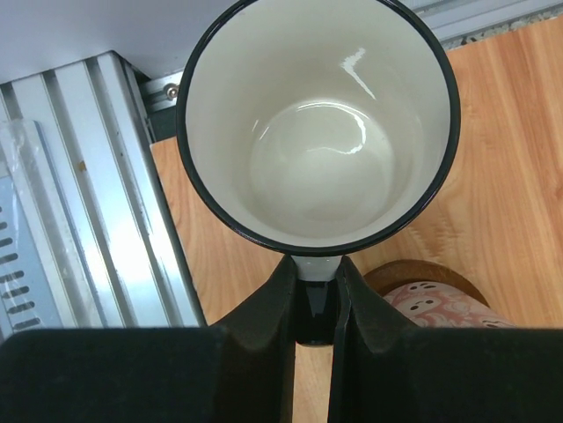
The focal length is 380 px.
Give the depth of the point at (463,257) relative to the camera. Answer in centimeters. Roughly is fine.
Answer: 24 cm.
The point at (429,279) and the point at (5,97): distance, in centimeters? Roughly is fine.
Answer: 31 cm.
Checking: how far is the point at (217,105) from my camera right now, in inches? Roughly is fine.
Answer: 5 in.
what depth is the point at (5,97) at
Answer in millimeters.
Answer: 274 mm.
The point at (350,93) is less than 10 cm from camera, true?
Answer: No.
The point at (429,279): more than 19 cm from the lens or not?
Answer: Yes.
